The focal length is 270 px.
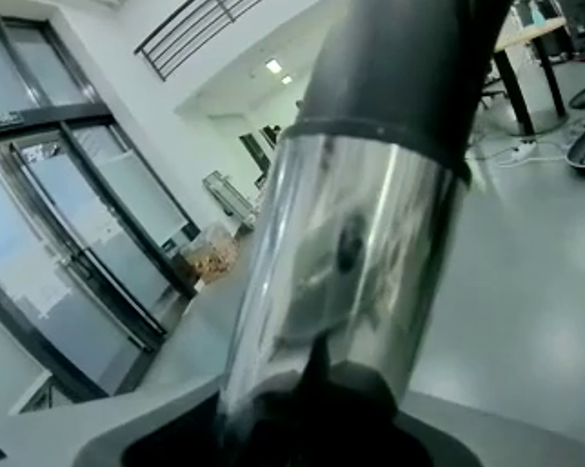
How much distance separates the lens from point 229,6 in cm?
363.8

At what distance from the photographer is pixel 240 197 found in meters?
4.682

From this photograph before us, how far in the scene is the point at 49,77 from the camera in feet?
8.432

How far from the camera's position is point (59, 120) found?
7.675 ft

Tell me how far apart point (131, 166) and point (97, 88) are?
4.208ft

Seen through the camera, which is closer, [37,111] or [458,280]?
[458,280]

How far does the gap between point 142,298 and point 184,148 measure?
99.54 inches

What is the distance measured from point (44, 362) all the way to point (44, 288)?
598mm

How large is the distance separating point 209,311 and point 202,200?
6.164ft

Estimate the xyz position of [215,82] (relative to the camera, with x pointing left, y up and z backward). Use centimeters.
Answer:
(132.5, 265.4, -441.2)

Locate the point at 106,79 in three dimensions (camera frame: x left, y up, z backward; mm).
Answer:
(2496, 2135, -3037)

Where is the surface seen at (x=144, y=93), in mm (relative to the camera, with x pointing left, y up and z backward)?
(2250, 2181, -3688)

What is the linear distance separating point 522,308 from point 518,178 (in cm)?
106.0

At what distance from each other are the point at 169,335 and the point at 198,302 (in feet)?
1.661

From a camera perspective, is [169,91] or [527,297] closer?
[527,297]

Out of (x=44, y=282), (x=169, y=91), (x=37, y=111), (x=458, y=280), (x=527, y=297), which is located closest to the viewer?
(x=527, y=297)

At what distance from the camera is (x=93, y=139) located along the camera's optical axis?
2876 mm

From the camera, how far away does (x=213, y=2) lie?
3.617 metres

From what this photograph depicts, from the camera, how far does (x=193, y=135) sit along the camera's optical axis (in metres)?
4.518

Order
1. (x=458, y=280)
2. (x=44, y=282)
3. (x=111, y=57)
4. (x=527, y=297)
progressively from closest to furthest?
1. (x=527, y=297)
2. (x=458, y=280)
3. (x=44, y=282)
4. (x=111, y=57)

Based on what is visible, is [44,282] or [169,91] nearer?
[44,282]

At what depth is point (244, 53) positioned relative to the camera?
3.939 metres

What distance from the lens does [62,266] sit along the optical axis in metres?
1.922
